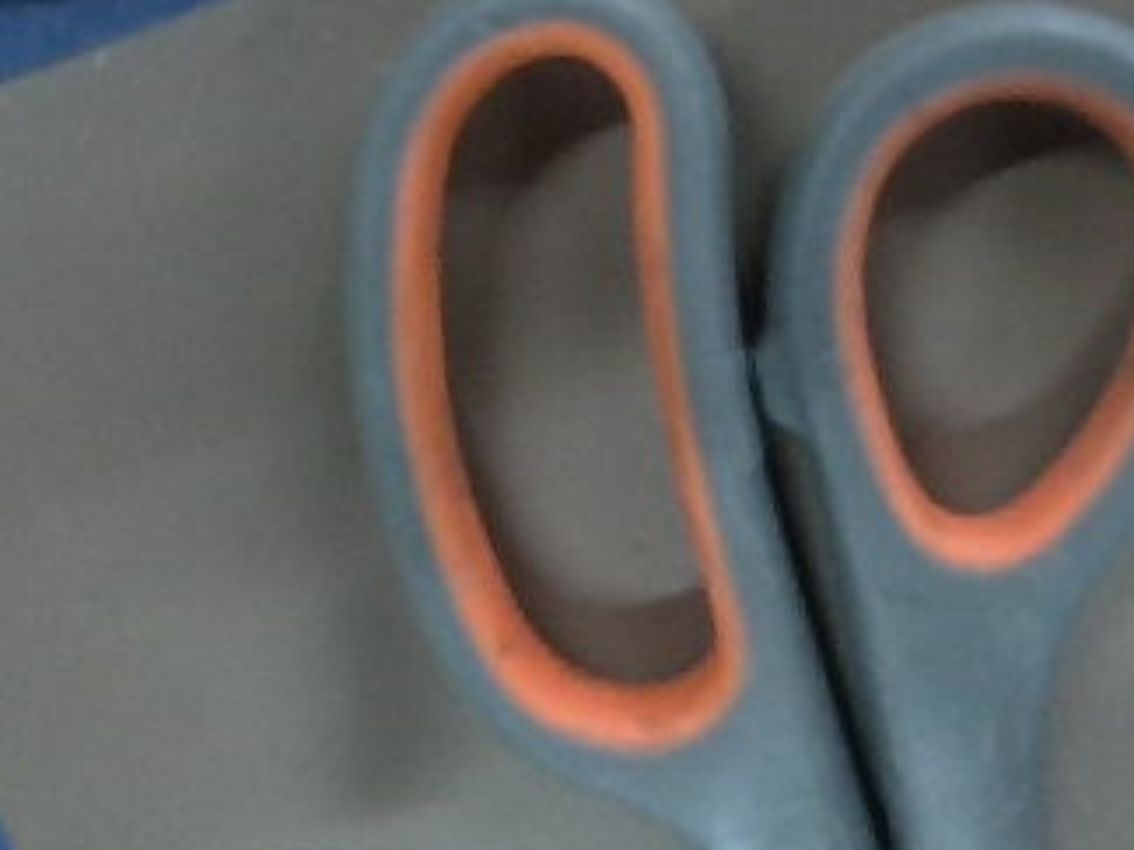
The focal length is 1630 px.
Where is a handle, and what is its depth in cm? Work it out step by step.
Position in the image: (726, 746)
Endpoints: (402, 573), (769, 495)
Span in the image = √((769 - 402)² + (573 - 495)²) = 375 px
Actual span ≈ 3.5 cm
Depth = focal length × actual span / span in the image = 1630 × 3.5 / 375 = 15.2 cm
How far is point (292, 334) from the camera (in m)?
0.15
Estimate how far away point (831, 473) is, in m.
0.14
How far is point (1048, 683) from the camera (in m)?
0.15
